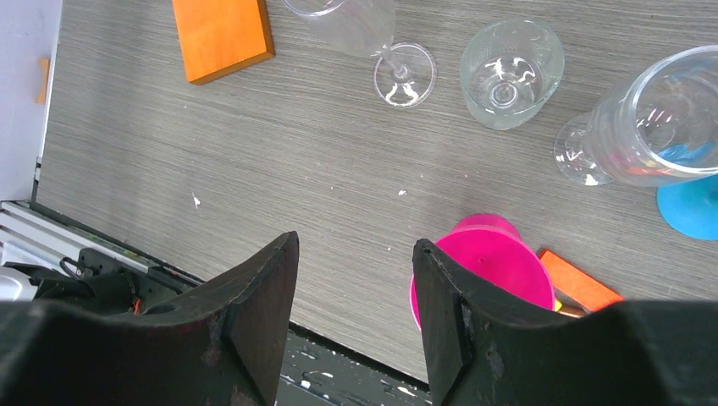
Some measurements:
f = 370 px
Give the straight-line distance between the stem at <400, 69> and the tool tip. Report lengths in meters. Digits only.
0.290
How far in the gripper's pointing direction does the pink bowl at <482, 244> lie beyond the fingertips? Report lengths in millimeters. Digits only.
38
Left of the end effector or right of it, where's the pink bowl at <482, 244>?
right
